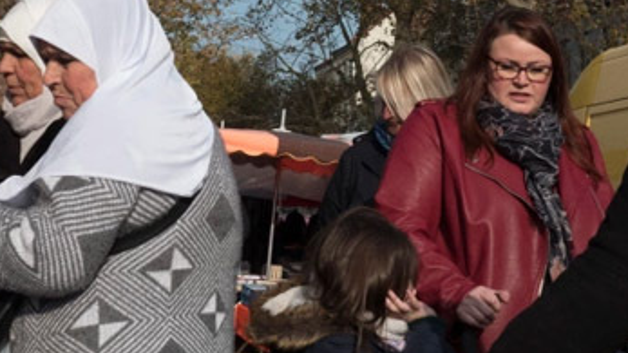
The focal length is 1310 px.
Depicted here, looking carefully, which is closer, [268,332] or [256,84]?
[268,332]

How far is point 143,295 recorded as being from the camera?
9.64 ft

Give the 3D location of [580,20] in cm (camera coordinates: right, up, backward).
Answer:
(542, 317, -2686)

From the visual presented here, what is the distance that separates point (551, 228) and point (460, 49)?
27522 mm

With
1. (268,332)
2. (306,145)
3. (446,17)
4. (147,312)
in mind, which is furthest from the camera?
(446,17)

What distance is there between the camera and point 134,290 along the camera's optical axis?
9.62 feet

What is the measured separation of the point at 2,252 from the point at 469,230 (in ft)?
5.49

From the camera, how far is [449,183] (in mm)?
4069

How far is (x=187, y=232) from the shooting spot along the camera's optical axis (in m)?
3.02

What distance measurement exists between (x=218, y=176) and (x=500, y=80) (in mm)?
1335

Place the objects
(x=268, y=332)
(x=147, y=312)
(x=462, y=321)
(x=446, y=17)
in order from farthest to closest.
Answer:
(x=446, y=17)
(x=268, y=332)
(x=462, y=321)
(x=147, y=312)

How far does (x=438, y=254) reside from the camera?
3983 mm

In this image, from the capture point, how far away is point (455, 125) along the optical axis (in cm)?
412

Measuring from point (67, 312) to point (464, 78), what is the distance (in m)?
1.81

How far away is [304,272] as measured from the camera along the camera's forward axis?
187 inches

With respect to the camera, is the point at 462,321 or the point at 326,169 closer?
the point at 462,321

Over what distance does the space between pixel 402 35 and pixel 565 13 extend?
14.9 feet

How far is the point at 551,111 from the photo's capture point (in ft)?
13.8

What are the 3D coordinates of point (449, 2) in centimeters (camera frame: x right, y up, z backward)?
(308, 395, -2987)

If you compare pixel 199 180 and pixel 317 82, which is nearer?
pixel 199 180

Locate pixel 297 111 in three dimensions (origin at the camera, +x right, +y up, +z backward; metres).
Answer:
(-0.49, 1.96, -39.49)

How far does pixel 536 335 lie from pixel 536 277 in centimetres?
165

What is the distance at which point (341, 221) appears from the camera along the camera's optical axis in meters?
4.43
